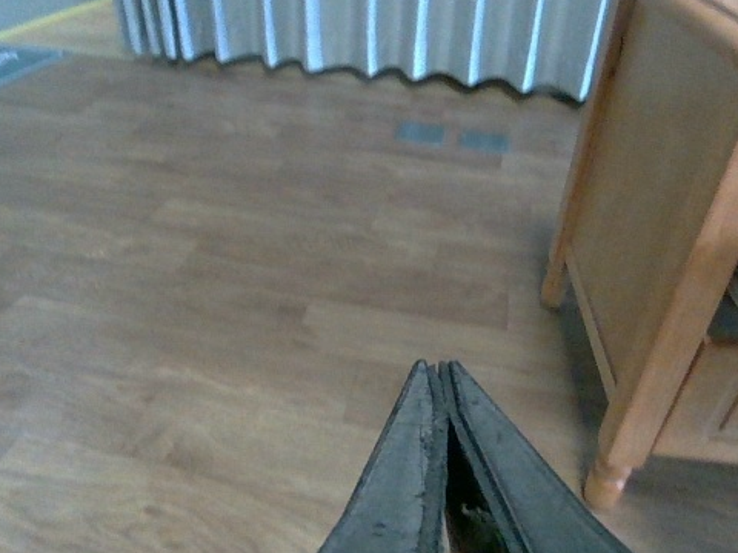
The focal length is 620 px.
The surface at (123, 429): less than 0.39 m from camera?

No

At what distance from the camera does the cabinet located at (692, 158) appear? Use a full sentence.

Measured from the camera, the cabinet located at (692, 158) is 0.498 m away.

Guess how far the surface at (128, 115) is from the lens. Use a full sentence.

The camera sees the surface at (128, 115) at a depth of 1.645 m.

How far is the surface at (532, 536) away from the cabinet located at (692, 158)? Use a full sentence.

A straight line from the surface at (532, 536) to the cabinet located at (692, 158) would be 0.516 m long.

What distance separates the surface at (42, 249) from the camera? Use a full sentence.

From the viewpoint of this photo, the surface at (42, 249) is 1.093 m away.

